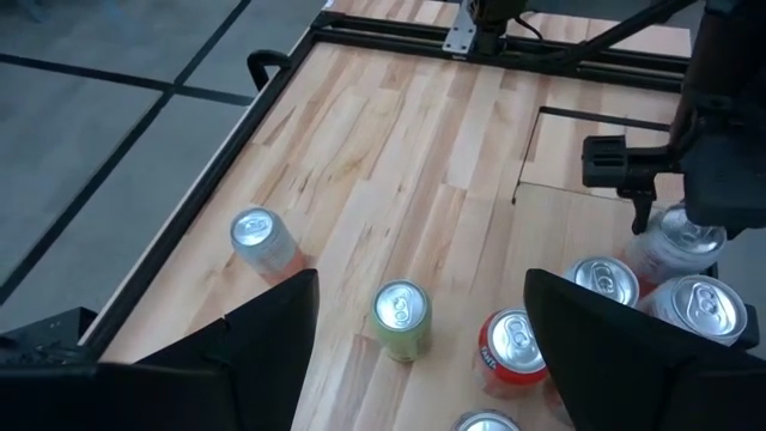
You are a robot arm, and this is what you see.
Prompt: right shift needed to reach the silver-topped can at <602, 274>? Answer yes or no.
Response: Yes.

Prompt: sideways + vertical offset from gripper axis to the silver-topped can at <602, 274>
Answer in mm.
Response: 183 to the right, 109 down

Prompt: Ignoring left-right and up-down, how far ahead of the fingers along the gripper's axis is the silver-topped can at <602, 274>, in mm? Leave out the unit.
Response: 212

